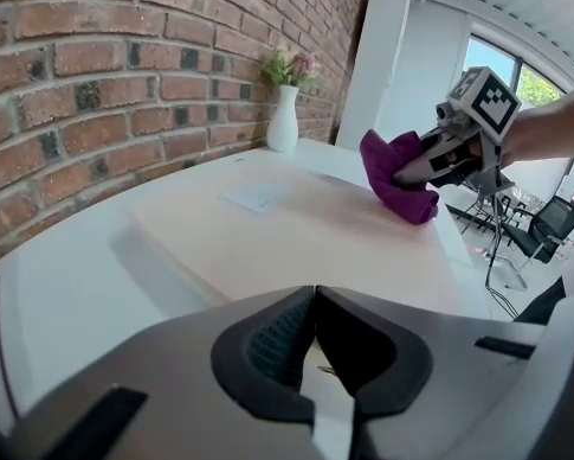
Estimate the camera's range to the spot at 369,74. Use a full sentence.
The spot at 369,74 sits 0.836 m from the camera.
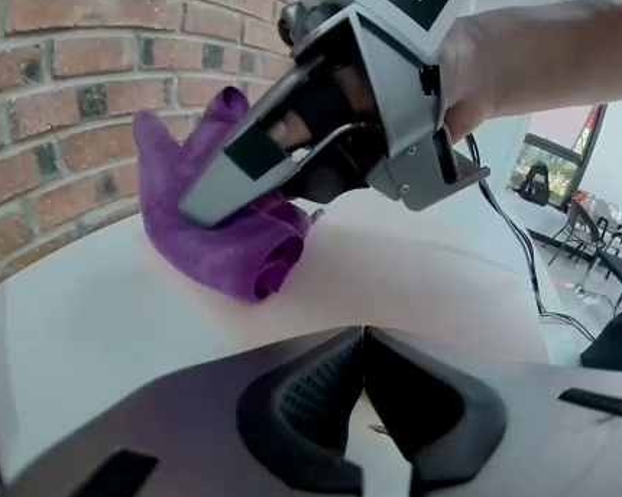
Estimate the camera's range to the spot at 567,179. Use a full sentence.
The spot at 567,179 sits 1.512 m from the camera.
